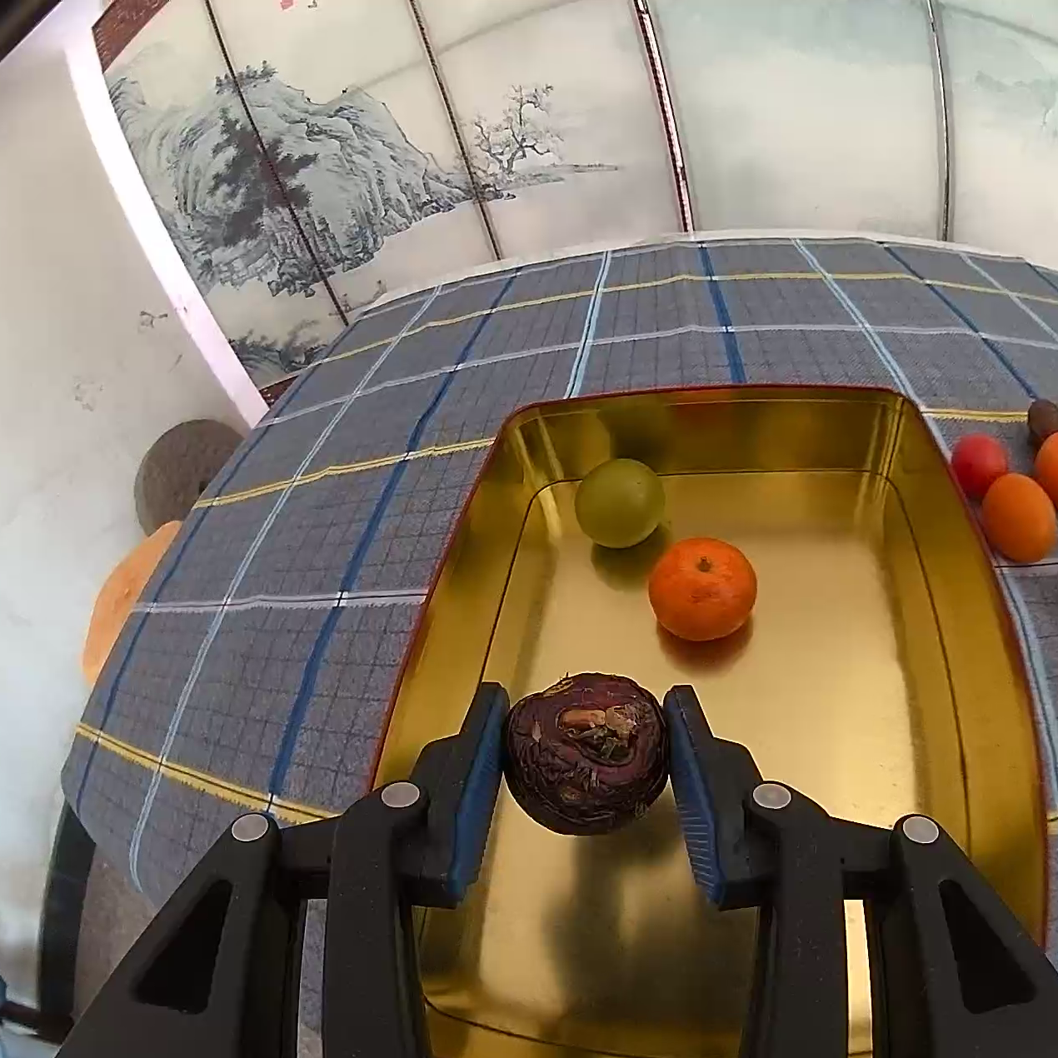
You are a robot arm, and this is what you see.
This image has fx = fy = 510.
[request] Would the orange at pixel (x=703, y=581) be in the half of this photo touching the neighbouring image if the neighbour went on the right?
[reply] yes
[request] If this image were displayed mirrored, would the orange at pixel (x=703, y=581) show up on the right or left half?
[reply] left
